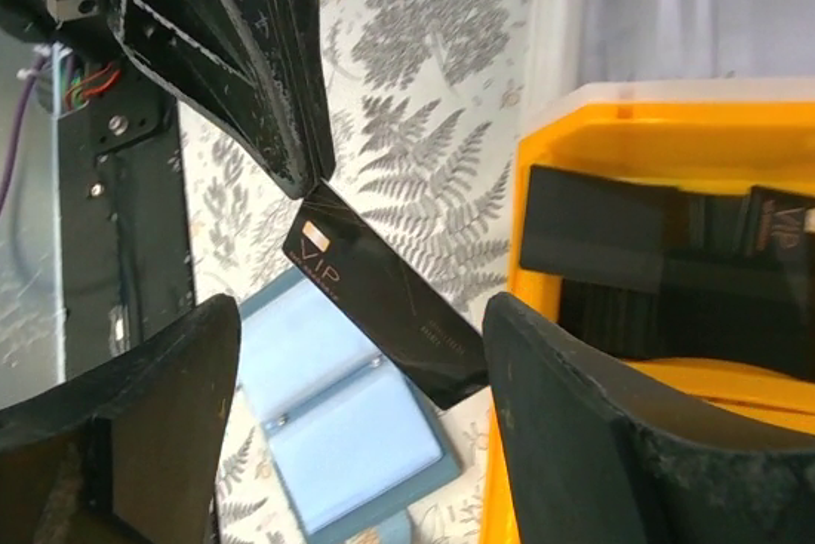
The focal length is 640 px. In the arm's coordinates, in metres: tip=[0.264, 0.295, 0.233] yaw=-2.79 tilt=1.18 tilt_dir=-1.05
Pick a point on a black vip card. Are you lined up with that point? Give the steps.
Black vip card: pixel (369, 282)
Where the gripper would land, going straight down: (433, 329)
Error right in the picture ≈ -0.018 m
Error up in the picture ≈ 0.015 m
Picture right, in the arm's axes = (cos(yaw), sin(yaw)) = (cos(-2.79), sin(-2.79)) = (-0.939, -0.344)
Picture up, in the arm's axes = (-sin(yaw), cos(yaw)) = (0.344, -0.939)
Move = error right × picture right + error up × picture up = -0.018 × (-0.939, -0.344) + 0.015 × (0.344, -0.939) = (0.022, -0.008) m
Target = tip + move = (0.264, 0.295) + (0.022, -0.008) = (0.286, 0.287) m
Length of the move = √(0.022² + (-0.008)²) = 0.023 m
Lined up (within 0.02 m)? 0.023 ≥ 0.02, so no
